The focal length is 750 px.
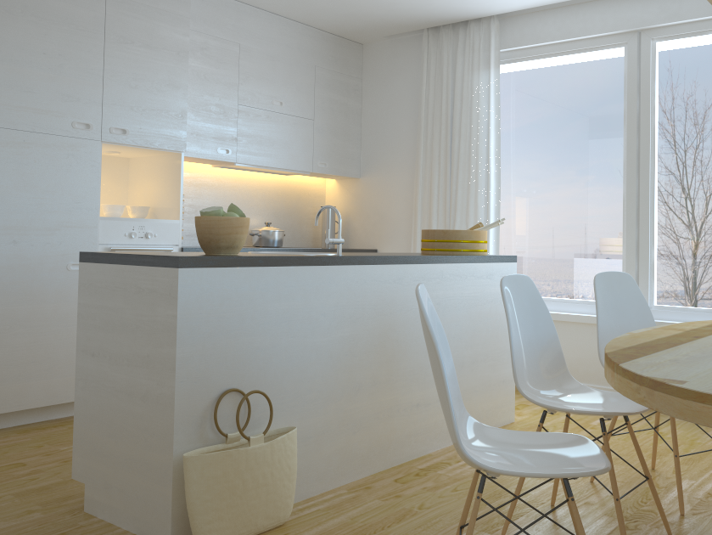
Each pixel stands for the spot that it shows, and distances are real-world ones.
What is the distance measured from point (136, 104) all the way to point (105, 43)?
0.38 m

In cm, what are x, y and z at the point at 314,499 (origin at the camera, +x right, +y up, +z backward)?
(-16, -90, -300)

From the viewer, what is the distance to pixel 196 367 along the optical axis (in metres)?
2.55

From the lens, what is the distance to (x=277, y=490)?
267 cm

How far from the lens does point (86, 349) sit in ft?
9.25

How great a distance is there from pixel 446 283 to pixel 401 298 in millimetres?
387

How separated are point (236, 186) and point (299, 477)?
326cm

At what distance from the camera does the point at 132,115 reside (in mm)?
4375

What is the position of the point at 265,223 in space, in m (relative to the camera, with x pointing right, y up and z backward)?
(-0.71, 0.34, -5.85)

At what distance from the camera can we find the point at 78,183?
413 cm

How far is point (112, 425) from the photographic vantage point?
2712mm

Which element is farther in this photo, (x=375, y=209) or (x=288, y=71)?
(x=375, y=209)

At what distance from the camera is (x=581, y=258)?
207 inches

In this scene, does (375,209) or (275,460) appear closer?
(275,460)

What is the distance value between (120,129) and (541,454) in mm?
3223

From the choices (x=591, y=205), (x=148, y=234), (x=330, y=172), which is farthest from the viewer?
(x=330, y=172)

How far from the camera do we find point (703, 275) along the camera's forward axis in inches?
187

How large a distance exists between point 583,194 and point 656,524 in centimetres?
286

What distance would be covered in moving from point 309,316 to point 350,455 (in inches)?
25.9

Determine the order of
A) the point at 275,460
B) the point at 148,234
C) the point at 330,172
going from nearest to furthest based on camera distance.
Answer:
the point at 275,460
the point at 148,234
the point at 330,172

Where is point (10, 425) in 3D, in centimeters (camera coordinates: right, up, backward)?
(-181, -83, -401)

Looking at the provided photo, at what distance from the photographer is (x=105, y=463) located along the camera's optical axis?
8.99ft

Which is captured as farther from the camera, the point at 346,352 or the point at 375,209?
the point at 375,209
